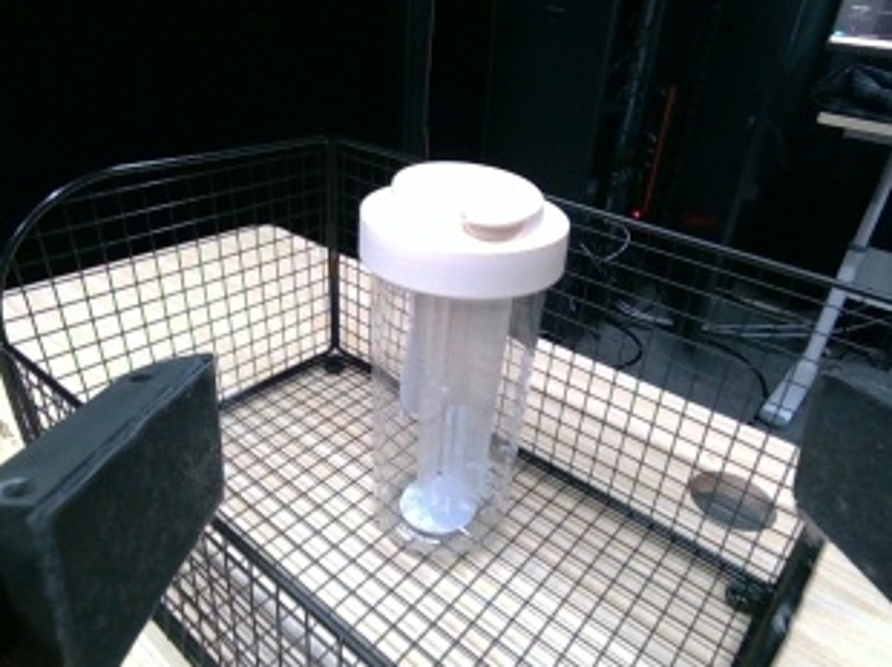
**Question:** Test: the broad white lid width greater than 11 cm?
**Answer:** no

**Question:** Given the broad white lid and the basket, return the one farther from the camera. Reply in plain English.
**Answer:** Of the broad white lid and the basket, the one sitting further away is the basket.

